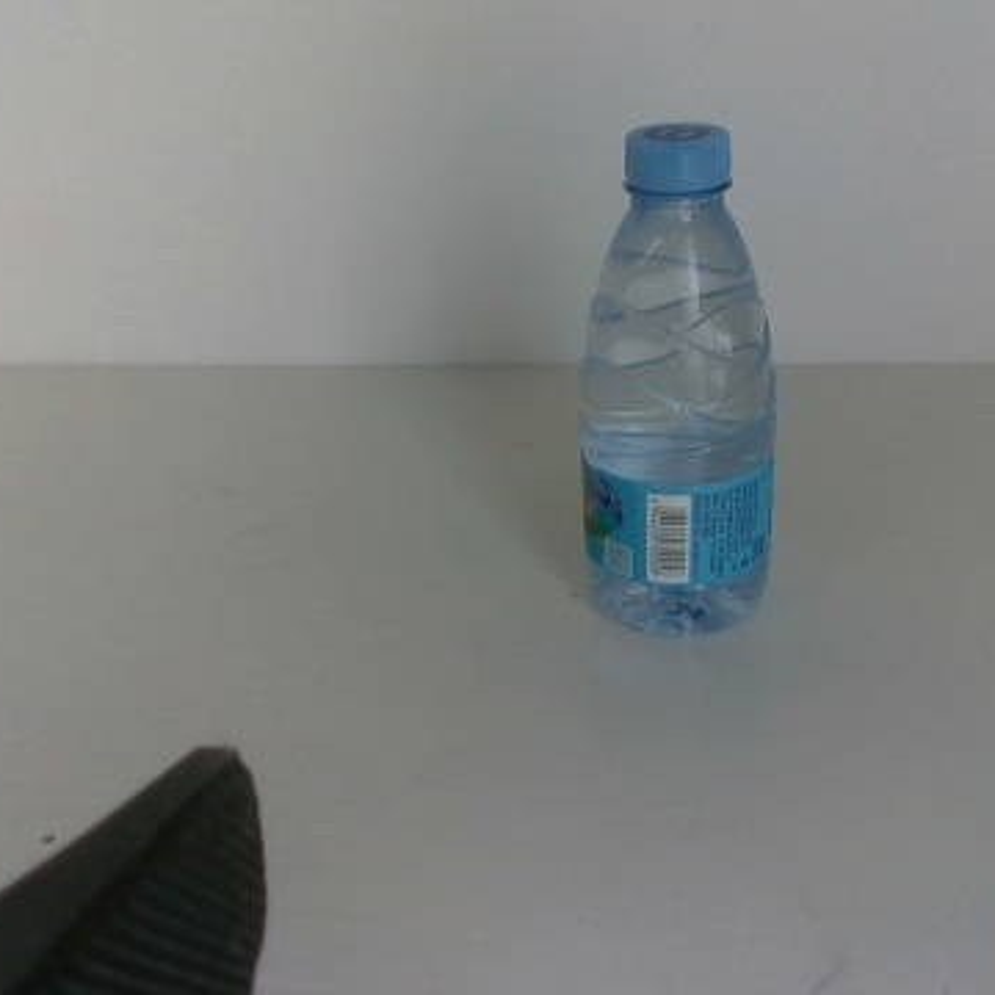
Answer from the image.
**Question:** what sideways direction should the blue cap located at (678, 153) move in to be centred in the image horizontally?
**Answer:** left

**Question:** To land on the blue cap located at (678, 153), should the bottle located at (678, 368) move up or down on screen?
**Answer:** up

**Question:** Is the bottle narrow enough to fit between fingers with a 0.1 meters opening?
**Answer:** yep

**Question:** Give the horizontal direction the bottle has to move in to be centred in the image.
**Answer:** left

